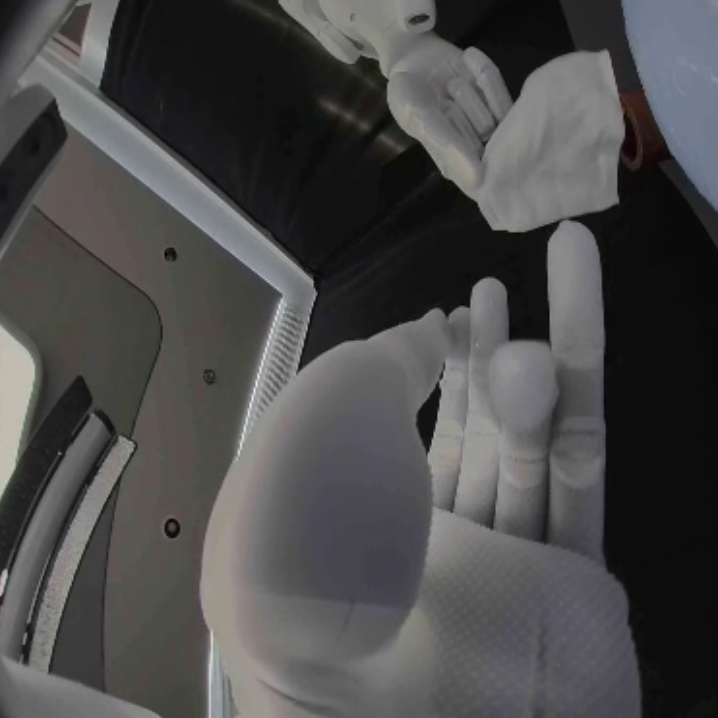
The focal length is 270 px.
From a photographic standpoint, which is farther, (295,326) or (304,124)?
(295,326)

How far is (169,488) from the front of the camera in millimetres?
944

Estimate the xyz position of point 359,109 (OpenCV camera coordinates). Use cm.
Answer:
(-2.9, -81.3, 90.5)

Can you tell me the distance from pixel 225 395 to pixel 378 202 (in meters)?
1.044

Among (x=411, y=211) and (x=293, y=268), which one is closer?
(x=411, y=211)

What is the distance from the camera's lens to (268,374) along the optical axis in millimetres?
1360

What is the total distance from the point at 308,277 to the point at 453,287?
3.489 feet

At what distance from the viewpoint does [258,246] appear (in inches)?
56.54

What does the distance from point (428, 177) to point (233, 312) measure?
107.7 centimetres

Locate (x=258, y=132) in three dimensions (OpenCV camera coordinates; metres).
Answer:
(-0.492, -0.842, 1.039)

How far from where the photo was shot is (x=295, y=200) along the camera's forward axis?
1.294 meters

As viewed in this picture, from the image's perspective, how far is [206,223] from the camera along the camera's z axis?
125.0 cm

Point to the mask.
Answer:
(554,136)

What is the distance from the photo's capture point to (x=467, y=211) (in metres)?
0.843

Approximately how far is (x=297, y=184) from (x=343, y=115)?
1.274 ft

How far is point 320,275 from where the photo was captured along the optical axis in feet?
5.357

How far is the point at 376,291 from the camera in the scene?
1.126 meters
